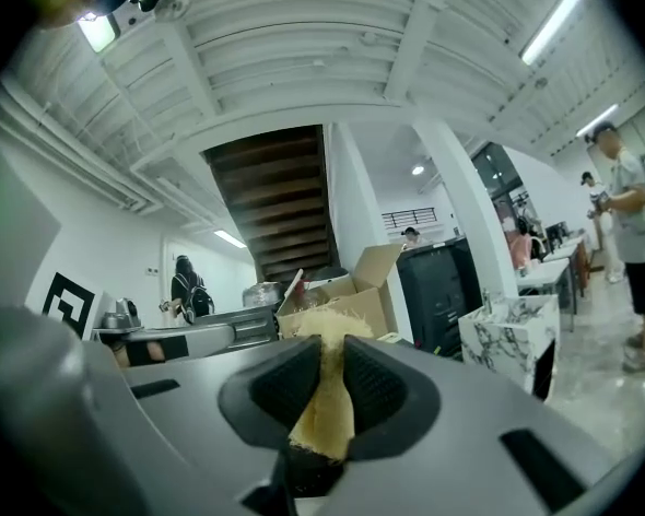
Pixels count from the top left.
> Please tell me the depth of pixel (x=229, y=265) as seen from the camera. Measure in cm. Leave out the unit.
376
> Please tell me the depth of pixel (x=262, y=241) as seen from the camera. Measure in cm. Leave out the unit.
247
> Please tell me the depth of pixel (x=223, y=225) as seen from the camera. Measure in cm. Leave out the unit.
285
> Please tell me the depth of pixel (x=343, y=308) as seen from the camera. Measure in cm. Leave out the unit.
77
